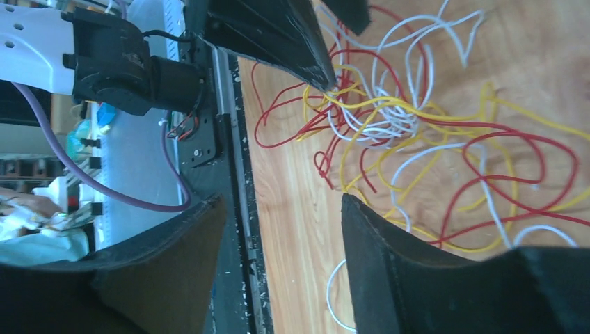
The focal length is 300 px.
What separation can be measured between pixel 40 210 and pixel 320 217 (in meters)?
0.951

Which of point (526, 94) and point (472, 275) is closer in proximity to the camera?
point (472, 275)

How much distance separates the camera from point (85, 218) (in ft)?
2.337

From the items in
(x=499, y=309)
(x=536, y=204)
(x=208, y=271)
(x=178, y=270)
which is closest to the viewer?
(x=499, y=309)

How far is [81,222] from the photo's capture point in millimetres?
751

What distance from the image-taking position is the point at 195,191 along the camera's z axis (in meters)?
0.403

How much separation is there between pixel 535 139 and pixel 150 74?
0.349m

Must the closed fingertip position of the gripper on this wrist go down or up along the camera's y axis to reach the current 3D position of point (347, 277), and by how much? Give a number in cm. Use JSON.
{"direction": "down", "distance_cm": 7.4}

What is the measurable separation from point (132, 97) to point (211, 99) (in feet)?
0.299

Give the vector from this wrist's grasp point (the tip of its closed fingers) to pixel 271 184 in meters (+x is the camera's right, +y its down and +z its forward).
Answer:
(-0.015, 0.002, 0.159)

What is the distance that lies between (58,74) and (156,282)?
286 millimetres

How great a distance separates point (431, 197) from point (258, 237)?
19.2cm

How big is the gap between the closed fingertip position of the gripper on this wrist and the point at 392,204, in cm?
10.6

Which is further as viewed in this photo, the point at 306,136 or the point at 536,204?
the point at 306,136

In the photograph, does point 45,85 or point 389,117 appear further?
point 45,85

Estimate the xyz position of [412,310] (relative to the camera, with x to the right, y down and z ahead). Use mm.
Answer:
(24, 29, 59)

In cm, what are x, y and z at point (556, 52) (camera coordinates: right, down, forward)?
(14.1, -6.0, 15.8)

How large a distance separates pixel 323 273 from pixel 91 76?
0.927 feet

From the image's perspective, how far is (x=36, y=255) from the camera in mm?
855

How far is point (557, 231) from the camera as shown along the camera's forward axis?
0.155 m

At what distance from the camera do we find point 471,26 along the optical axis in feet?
0.609

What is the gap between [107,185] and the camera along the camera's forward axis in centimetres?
68.0

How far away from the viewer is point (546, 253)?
0.108ft

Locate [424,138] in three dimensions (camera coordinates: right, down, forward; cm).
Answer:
(9.1, -1.8, 20.4)

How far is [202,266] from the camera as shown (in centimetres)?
11.4

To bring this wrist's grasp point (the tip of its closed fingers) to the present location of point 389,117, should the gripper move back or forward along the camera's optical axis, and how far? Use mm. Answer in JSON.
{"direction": "forward", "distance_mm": 70}

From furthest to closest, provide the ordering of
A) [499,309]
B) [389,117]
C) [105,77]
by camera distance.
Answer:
[105,77]
[389,117]
[499,309]
